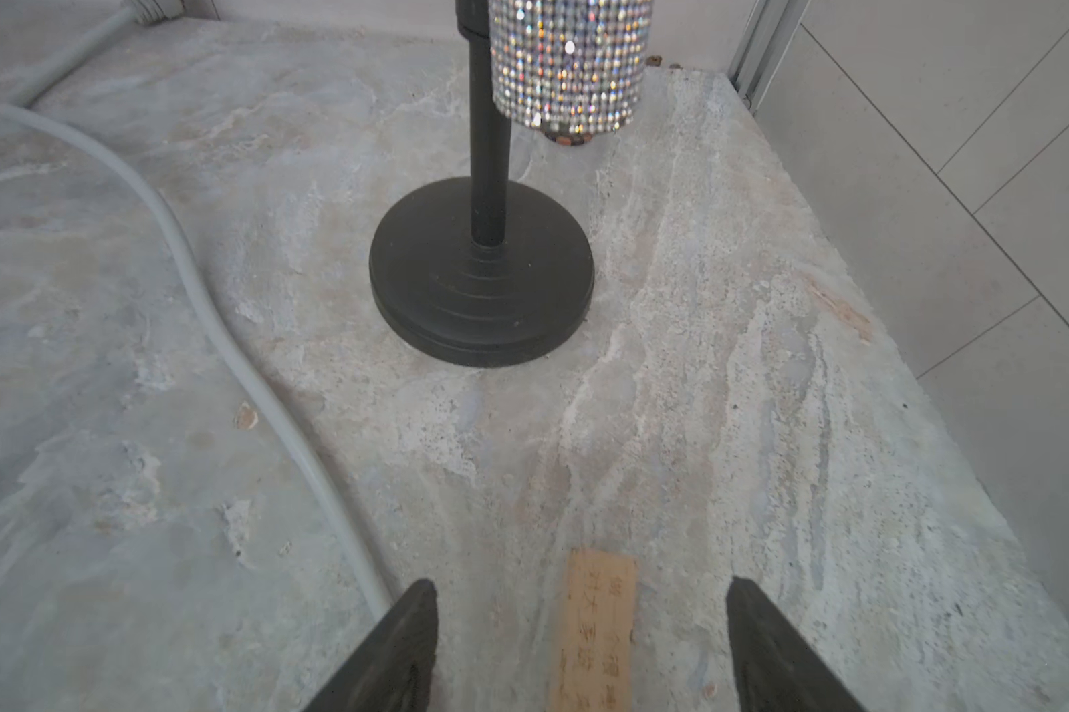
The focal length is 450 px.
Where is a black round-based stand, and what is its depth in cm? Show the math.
Location: (487, 306)
Edge pixels: (370, 272), (593, 272)
Size in the image = 593 − 370 = 223 px
Actual size ≈ 10.9 cm
Depth = focal length × actual size ÷ size in the image = 450 × 10.9 ÷ 223 = 22.0 cm
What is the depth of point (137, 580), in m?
0.15
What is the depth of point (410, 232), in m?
0.23
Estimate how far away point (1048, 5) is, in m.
0.24
